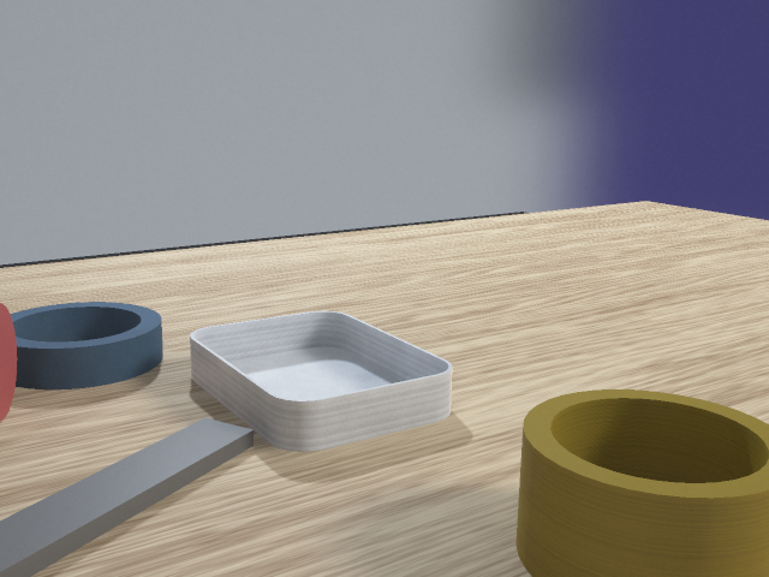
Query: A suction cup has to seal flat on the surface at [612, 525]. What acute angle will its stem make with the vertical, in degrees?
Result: about 90 degrees
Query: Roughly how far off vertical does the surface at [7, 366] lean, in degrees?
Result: about 0 degrees
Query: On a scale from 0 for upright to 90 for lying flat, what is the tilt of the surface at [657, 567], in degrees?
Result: about 0 degrees
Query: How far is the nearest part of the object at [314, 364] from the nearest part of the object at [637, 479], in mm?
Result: about 96 mm
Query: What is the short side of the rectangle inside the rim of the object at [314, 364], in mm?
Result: about 100 mm
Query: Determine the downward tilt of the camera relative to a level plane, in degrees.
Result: about 14 degrees
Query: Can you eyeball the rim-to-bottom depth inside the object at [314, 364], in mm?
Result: about 24 mm
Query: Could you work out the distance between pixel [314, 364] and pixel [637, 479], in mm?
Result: about 277 mm
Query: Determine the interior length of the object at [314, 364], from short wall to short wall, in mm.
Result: about 135 mm
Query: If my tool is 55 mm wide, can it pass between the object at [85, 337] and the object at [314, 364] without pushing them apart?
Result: nope
